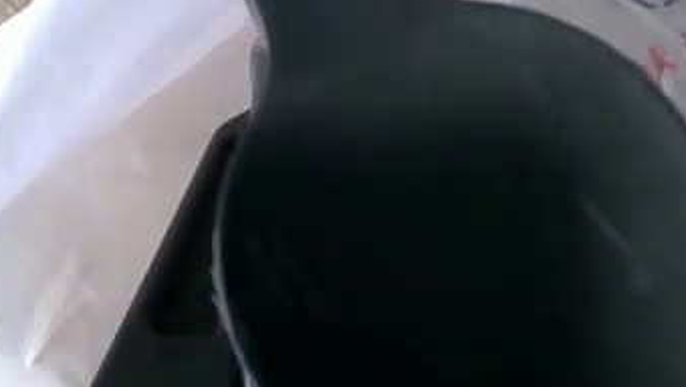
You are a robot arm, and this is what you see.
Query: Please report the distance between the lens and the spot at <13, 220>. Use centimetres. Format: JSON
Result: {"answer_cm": 18.5}
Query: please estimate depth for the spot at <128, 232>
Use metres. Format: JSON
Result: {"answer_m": 0.190}
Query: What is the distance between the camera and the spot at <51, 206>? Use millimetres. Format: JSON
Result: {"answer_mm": 188}
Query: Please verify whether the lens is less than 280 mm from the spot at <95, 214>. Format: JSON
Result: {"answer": true}
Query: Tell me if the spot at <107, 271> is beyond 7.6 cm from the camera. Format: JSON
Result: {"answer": true}
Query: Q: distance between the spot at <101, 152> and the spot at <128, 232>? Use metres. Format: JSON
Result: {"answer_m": 0.027}
